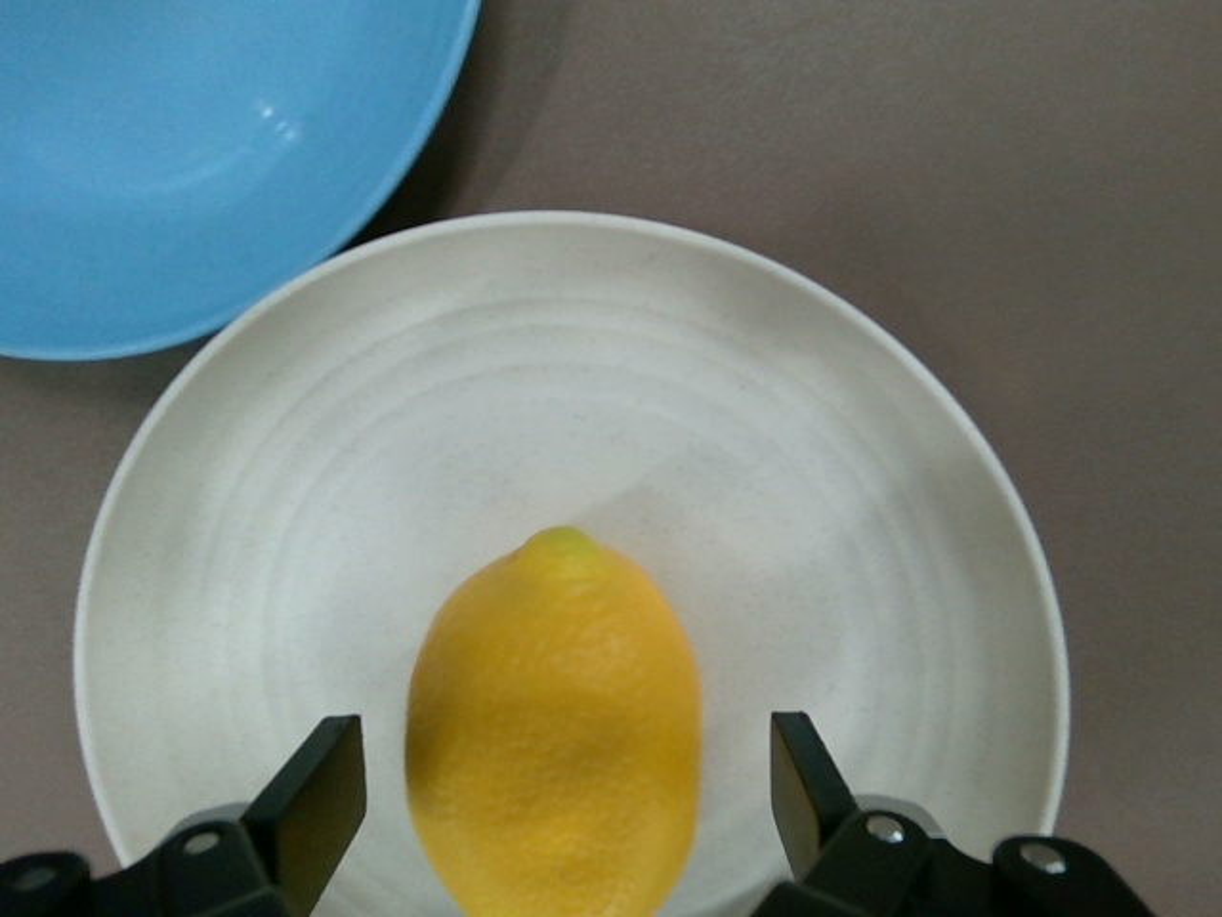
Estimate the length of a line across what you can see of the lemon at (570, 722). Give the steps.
Real size ≈ 6.0 cm
Edge pixels: (407, 722), (699, 722)
Apparent size = 699 - 407 = 292 px
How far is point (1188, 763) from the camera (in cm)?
18.9
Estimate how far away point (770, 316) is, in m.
0.154
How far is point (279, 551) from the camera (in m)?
0.182
